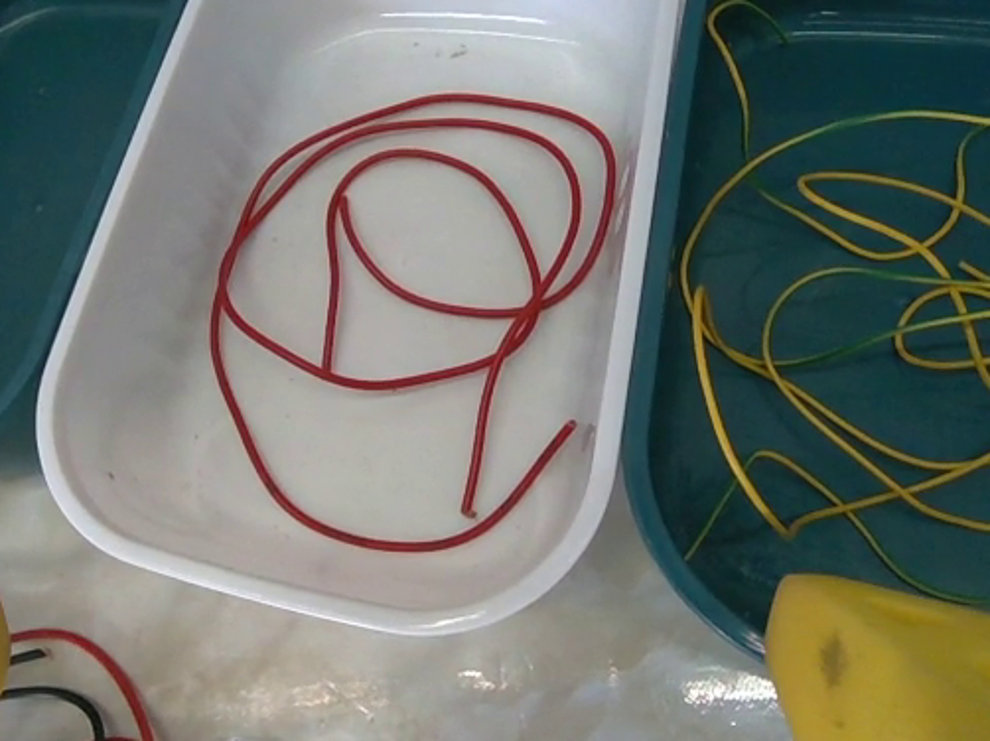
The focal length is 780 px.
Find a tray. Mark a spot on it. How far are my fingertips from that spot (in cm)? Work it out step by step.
Where the fingertips would meet: at (388, 616), depth ≈ 9.3 cm
Tray: at (403, 0), depth ≈ 31.6 cm
Ahead = object depth − fingertip depth = 31.6 − 9.3 = 22.3 cm
Right of the fingertips ≈ 0.8 cm
Down from the fingertips ≈ -16.7 cm
Distance = √(ahead² + right² + down²) = √(22.3² + 0.8² + (-16.7)²) = 27.9 cm
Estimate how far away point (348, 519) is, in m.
0.26
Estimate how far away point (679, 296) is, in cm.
25.6
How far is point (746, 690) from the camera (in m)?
0.22
